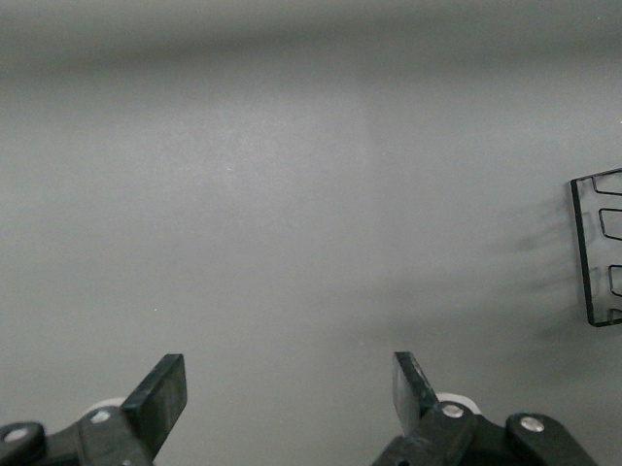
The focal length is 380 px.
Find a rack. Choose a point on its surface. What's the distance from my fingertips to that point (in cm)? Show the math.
Where the fingertips would meet: pixel (290, 379), depth ~ 16.4 cm
Rack: pixel (594, 252), depth ~ 56.2 cm
Ahead = object depth - fingertip depth = 56.2 - 16.4 = 39.8 cm
Right of the fingertips ~ 43.2 cm
Down from the fingertips ~ -3.9 cm
Total distance = sqrt(ahead**2 + right**2 + down**2) = sqrt(39.8**2 + 43.2**2 + (-3.9)**2) = 58.9 cm
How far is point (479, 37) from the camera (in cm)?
53.8
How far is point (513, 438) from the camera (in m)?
0.095
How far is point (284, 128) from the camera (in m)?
0.559
